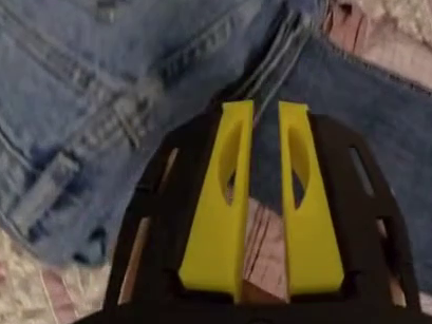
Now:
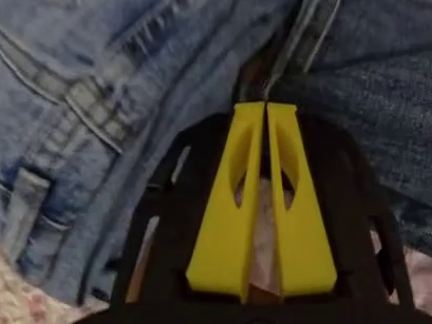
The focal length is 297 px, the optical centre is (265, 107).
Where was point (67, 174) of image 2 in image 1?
[94, 162]
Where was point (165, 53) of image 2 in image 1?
[182, 82]
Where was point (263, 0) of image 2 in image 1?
[245, 47]
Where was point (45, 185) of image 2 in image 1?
[76, 168]
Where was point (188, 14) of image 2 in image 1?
[205, 57]
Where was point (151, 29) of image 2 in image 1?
[178, 62]
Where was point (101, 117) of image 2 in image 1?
[136, 124]
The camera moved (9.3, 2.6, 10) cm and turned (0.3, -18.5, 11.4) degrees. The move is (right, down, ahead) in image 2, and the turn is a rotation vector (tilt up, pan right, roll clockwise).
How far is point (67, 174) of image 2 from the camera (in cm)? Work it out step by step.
Match in image 1: (94, 162)
Lens distortion: too large to triangulate
Estimated depth ≈ 19.7 cm
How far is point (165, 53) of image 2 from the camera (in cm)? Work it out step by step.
Match in image 1: (182, 82)
Lens distortion: too large to triangulate
Estimated depth ≈ 22.8 cm
